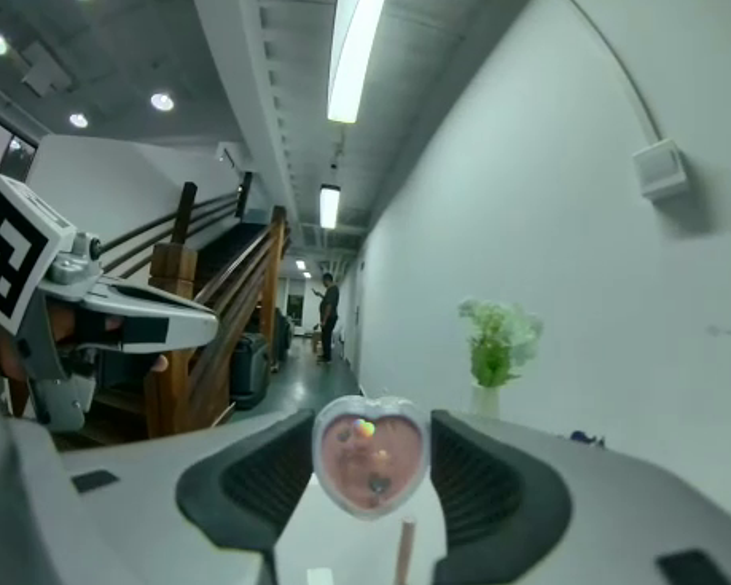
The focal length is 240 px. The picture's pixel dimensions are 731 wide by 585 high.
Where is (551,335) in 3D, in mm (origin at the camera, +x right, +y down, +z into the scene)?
(449, 106, 488)

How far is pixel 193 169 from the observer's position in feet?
9.284

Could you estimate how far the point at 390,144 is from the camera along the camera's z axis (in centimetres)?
197.4

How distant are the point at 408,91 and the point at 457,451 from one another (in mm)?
1964

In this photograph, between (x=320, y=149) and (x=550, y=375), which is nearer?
(x=550, y=375)

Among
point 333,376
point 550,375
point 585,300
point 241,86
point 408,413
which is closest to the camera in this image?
point 408,413

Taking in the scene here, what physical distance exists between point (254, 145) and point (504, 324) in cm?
223.3

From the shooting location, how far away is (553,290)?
19.55 inches

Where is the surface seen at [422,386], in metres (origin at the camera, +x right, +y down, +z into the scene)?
(0.299, 0.495, 1.199)

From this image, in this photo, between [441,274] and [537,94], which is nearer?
[537,94]

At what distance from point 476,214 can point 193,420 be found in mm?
1938

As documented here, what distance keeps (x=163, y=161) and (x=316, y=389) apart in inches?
132.60

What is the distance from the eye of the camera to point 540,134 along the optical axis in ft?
1.690

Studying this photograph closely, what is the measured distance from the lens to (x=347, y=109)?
1204mm

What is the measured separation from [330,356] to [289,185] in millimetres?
3110

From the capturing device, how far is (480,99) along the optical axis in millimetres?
798

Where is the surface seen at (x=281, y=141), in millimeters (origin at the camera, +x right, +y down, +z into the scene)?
(-772, -1365, 1909)

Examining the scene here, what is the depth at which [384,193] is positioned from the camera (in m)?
2.600

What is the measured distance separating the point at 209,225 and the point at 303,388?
110.51 inches

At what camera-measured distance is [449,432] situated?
0.289 feet

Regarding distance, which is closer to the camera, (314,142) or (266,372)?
(314,142)

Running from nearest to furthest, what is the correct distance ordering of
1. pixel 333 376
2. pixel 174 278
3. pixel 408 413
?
pixel 408 413 < pixel 174 278 < pixel 333 376

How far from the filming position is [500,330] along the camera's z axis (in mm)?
309
